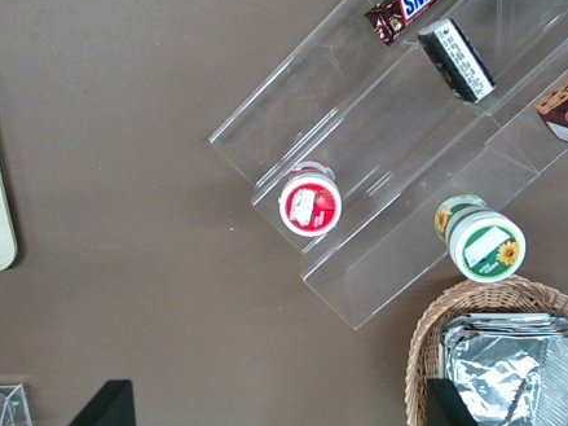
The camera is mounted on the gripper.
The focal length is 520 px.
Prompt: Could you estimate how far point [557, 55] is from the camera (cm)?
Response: Somewhere near 45.9 cm.

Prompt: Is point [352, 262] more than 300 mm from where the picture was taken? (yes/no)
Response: yes

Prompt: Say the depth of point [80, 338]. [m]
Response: Close to 0.684 m.

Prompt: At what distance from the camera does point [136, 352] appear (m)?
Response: It's 0.683 m away.

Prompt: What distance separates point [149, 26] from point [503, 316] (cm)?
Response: Just about 51.4 cm.

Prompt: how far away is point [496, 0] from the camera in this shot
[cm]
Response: Its depth is about 52.9 cm.

